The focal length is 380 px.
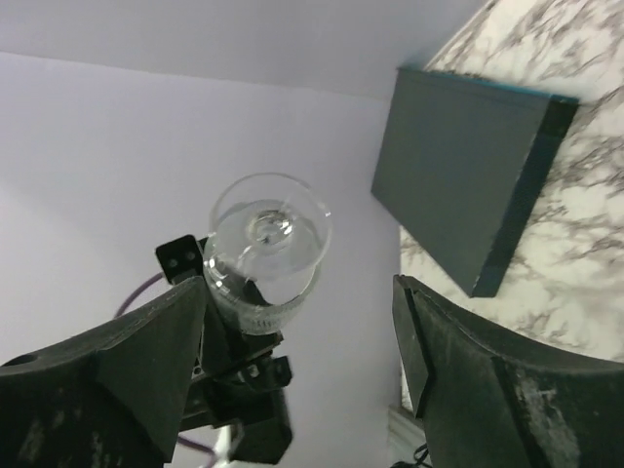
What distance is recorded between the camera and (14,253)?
2.425 feet

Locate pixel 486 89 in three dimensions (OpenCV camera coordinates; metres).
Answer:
(0.247, -0.213, 0.546)

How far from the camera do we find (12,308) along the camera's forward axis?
731mm

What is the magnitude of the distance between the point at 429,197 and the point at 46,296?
0.761 metres

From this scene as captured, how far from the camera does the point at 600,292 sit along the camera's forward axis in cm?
41.6

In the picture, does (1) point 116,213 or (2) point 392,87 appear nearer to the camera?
(1) point 116,213

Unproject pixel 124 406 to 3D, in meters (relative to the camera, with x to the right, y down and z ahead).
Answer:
(-0.043, 0.038, 0.085)

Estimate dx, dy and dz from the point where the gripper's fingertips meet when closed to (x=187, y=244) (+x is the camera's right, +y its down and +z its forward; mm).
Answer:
(-119, -12, 226)

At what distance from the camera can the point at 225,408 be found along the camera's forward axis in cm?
37.6

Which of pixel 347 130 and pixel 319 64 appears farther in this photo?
pixel 347 130

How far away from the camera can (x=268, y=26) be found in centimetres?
69.9

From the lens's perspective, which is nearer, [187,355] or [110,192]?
[187,355]

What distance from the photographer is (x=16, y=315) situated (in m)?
0.732

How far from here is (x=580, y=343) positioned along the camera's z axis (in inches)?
17.12

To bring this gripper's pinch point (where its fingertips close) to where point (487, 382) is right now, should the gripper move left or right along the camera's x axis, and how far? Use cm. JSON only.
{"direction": "right", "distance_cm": 3.7}

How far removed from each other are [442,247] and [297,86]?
0.530m

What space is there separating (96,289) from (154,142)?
32.7 cm

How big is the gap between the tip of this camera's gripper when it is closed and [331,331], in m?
0.747

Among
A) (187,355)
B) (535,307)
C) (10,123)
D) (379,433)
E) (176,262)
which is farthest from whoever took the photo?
(379,433)

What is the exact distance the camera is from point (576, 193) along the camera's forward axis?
0.449 metres

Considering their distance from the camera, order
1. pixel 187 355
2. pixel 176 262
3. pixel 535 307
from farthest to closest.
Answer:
pixel 535 307 → pixel 176 262 → pixel 187 355

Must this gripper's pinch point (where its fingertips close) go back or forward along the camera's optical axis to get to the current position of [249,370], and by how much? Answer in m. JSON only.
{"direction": "forward", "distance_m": 0.176}

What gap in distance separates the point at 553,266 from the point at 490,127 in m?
0.207

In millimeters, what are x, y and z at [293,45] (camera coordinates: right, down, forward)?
(-42, -379, 752)

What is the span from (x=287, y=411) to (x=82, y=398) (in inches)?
14.75

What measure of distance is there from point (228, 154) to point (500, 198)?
0.578 metres

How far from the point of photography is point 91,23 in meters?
0.690
